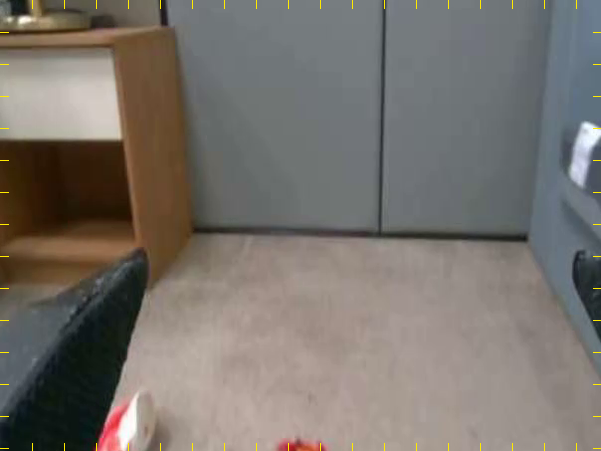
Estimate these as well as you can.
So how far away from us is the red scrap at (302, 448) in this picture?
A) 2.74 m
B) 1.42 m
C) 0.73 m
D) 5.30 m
C)
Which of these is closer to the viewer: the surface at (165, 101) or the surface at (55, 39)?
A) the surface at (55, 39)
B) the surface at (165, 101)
A)
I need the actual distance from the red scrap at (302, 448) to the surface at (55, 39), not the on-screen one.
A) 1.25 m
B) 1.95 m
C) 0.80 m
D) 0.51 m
C)
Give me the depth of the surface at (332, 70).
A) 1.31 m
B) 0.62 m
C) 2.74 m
A)
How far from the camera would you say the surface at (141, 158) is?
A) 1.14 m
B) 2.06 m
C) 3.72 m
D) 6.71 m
A)
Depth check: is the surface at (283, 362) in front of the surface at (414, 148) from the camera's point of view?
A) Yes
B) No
A)
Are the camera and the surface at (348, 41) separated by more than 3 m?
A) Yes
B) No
B)
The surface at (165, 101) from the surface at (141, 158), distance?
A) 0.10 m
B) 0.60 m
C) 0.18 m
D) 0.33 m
C)
